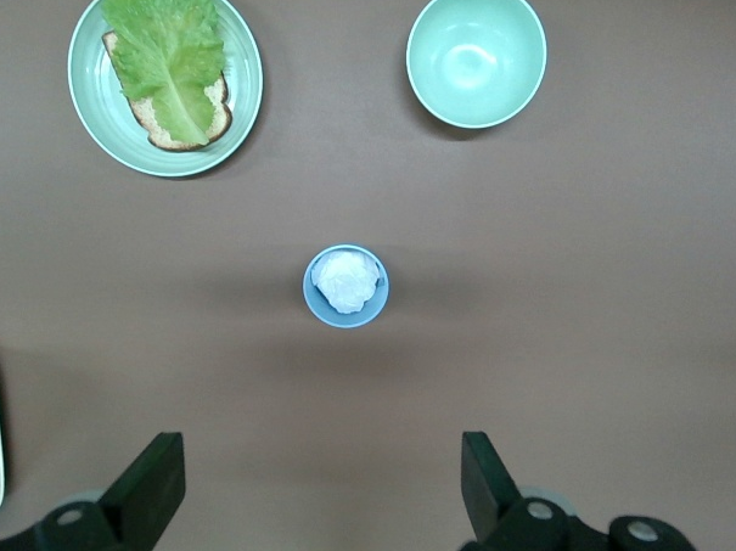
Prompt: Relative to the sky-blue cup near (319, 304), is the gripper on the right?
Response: yes

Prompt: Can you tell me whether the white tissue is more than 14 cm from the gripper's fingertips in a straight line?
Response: yes

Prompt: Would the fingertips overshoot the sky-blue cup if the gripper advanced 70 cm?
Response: yes

